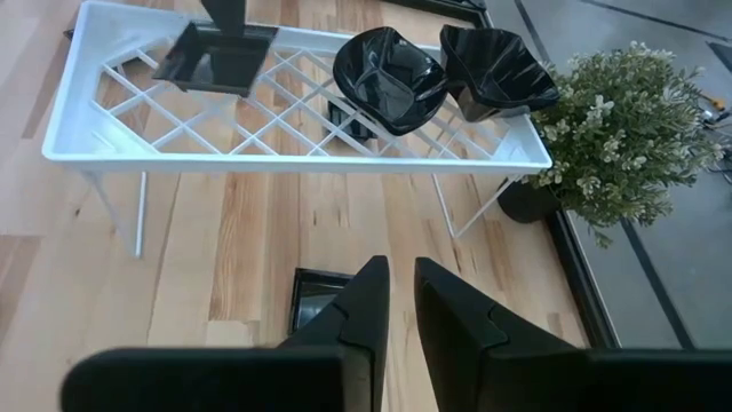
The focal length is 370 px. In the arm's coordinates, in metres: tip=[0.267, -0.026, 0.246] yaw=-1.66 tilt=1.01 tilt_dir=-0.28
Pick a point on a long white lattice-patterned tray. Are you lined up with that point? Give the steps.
Long white lattice-patterned tray: pixel (126, 103)
Where the gripper would land if lowered vertically: (294, 400)
Offset right in the image ~ -0.147 m
Offset up in the image ~ 0.146 m
Image right, in the arm's axes = (cos(yaw), sin(yaw)) = (cos(-1.66), sin(-1.66)) = (-0.089, -0.996)
Image up, in the arm's axes = (-sin(yaw), cos(yaw)) = (0.996, -0.089)
Move = offset right * image right + offset up * image up = -0.147 * (-0.089, -0.996) + 0.146 * (0.996, -0.089) = (0.158, 0.133) m
Target = tip + move = (0.267, -0.026) + (0.158, 0.133) = (0.425, 0.107) m
Distance to move = sqrt(0.158**2 + 0.133**2) = 0.207 m
Lined up (within 0.02 m)? 0.207 >= 0.02, so no
